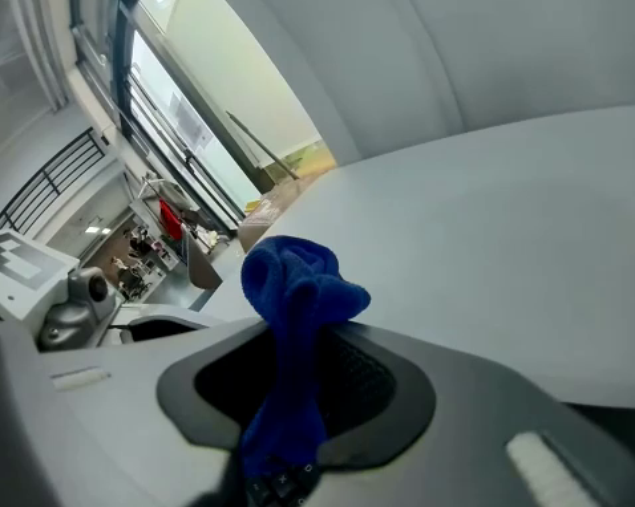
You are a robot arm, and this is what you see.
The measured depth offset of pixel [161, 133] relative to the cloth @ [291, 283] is 1407mm.
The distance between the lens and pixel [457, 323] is 129mm.
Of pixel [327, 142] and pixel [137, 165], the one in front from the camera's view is pixel [327, 142].
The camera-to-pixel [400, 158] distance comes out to 349mm.
